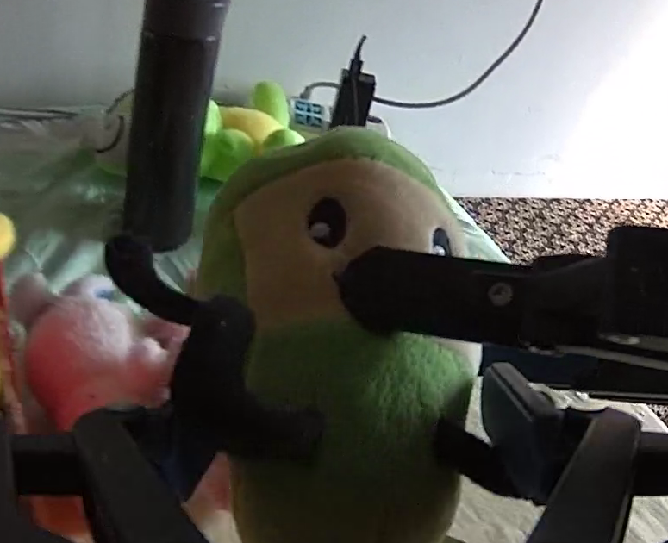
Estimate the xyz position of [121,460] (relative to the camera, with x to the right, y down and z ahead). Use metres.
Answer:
(-0.030, 0.027, 0.086)

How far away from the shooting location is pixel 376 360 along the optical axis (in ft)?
0.447

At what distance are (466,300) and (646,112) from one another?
3.731 feet

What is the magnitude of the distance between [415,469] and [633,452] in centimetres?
5.8

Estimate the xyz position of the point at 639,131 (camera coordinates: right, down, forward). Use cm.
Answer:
(57.4, -25.8, 109.7)

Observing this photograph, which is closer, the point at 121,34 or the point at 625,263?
the point at 625,263

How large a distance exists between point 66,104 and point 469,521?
568 mm

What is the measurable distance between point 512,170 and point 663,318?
3.122 feet

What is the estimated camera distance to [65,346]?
0.304 meters

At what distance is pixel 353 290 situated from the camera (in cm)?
13.6

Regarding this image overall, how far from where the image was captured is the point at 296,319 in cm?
14.1

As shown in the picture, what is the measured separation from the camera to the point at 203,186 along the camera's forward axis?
0.584 m

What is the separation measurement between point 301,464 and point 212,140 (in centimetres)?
44.4

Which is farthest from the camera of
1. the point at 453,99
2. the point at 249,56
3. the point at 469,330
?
the point at 453,99

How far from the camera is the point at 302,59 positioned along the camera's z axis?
2.404ft

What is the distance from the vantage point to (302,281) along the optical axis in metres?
0.144

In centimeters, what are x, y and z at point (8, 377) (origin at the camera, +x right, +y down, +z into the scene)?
(-11.2, 3.8, 20.0)

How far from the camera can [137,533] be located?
0.068 metres

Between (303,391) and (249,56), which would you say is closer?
(303,391)

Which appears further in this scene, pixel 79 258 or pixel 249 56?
pixel 249 56

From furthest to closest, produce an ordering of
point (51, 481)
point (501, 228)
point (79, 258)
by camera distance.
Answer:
point (501, 228) → point (79, 258) → point (51, 481)

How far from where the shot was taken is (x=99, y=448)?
0.291 ft

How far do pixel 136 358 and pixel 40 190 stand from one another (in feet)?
0.932
